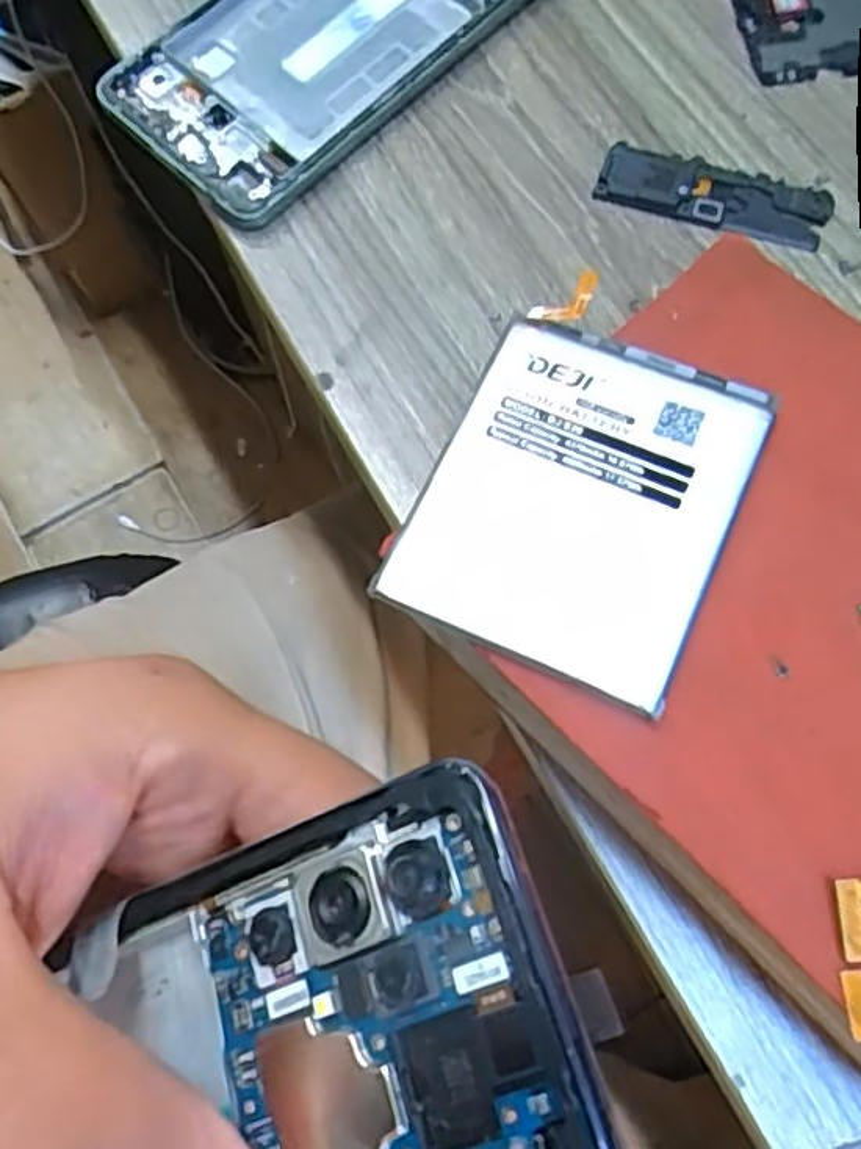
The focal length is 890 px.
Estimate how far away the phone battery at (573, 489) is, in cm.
18.6
